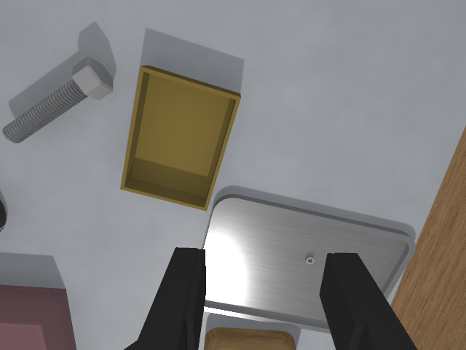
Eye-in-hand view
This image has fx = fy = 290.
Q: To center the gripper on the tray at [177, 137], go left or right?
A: Left
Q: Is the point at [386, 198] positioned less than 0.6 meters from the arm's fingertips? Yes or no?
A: Yes
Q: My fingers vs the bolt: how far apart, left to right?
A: Left 0.177 meters
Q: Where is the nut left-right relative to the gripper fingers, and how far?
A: Right 0.080 meters
